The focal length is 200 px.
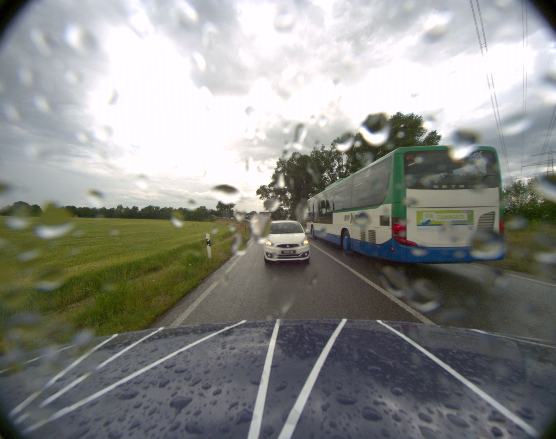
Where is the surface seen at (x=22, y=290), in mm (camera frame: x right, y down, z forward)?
(-7468, 1991, 5675)

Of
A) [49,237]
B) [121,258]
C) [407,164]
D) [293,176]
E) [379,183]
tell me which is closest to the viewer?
[407,164]

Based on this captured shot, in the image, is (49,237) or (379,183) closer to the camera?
(379,183)

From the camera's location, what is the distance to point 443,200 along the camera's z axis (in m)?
3.16

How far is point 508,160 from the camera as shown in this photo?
161 inches

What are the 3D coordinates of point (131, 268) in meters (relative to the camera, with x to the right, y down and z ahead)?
(-6.30, 2.00, 8.35)

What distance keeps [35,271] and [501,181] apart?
1495cm

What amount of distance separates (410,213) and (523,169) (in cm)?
166

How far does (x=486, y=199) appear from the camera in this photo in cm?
307

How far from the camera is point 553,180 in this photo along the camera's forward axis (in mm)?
3150

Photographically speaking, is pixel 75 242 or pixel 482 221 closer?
pixel 482 221

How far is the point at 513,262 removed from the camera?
10.2ft

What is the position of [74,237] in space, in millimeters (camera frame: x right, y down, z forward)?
(-22304, 1768, 21324)

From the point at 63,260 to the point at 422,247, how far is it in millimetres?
15715

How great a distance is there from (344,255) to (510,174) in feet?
19.9

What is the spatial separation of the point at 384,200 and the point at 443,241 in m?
2.32

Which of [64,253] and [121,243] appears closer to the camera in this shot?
[64,253]

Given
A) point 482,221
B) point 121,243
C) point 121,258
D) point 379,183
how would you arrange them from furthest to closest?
point 121,243
point 121,258
point 379,183
point 482,221

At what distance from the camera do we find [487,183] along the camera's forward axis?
304 cm

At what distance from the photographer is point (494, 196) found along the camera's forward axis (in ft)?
10.1

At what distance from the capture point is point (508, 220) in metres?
3.10

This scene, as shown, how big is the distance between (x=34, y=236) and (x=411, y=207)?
36078mm

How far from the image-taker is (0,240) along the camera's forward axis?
1908 cm
